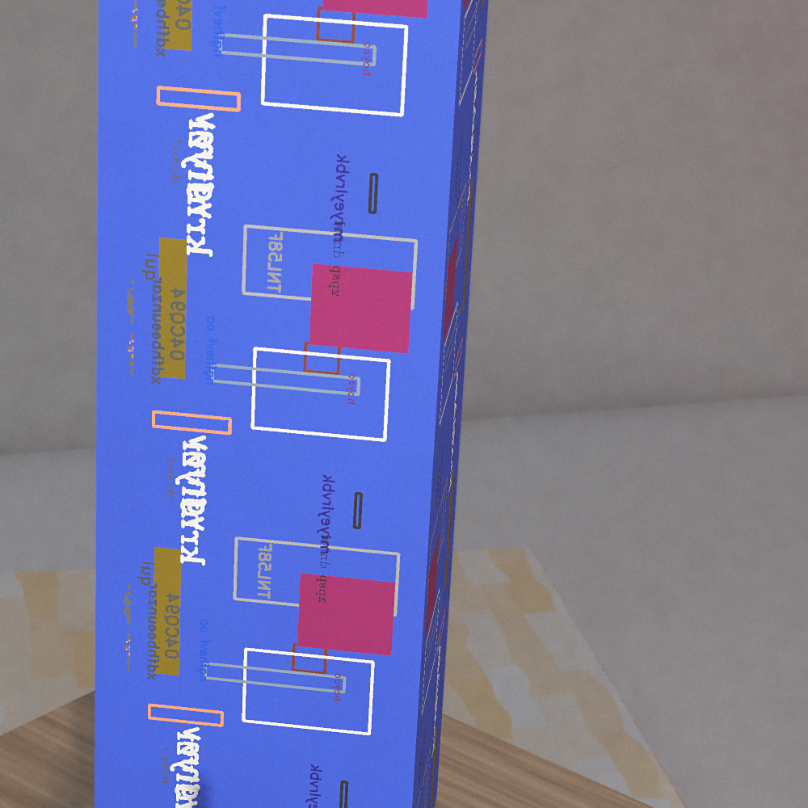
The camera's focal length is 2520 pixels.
If you measured straight from the spot at <91, 328> to the spot at <485, 380> with a ruler, what would you get? Say it as you would aloud. two feet
Say the depth of the spot at <485, 380>. Say it as you would aloud. twelve feet
What depth does the camera see the spot at <91, 328> at? Say it as you would aloud. eleven feet
Measure how much further back the spot at <577, 533> is relative to the spot at <295, 27>. Say it as you would aloud. nine feet
Work out how far the spot at <536, 111> is from the camera's viewpoint. Say it as you would aloud. eleven feet
Could you work out the distance between the spot at <536, 111> and the spot at <414, 432>? Say it as you would aloud. ten feet
